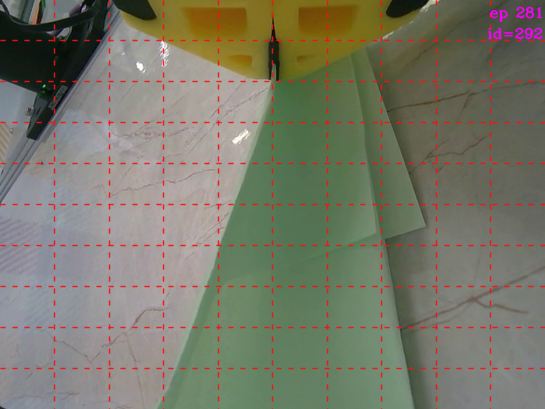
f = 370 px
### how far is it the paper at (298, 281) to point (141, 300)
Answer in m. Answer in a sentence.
The straight-line distance between the paper at (298, 281) and point (141, 300) is 0.087m.

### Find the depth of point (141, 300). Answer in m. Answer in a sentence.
Point (141, 300) appears at a camera distance of 0.149m.

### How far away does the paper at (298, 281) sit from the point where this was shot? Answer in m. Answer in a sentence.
The camera's distance to the paper at (298, 281) comes out to 0.089m.

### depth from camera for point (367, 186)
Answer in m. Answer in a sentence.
The depth at point (367, 186) is 0.083m.

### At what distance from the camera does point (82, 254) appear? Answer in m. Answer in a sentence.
Along the camera's viewing axis, point (82, 254) is 0.214m out.

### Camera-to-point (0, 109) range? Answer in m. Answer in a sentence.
In camera coordinates, point (0, 109) has a depth of 0.640m.

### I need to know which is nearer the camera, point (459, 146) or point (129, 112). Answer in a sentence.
Comparing how far point (459, 146) and point (129, 112) are from the camera, the nearer is point (459, 146).

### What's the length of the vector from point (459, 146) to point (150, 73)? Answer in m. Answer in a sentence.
The 3D distance between point (459, 146) and point (150, 73) comes to 0.185m.

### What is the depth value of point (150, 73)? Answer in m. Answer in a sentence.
The range from the camera to point (150, 73) is 0.208m.

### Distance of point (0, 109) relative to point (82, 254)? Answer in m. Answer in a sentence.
Point (82, 254) and point (0, 109) are 0.597m apart.

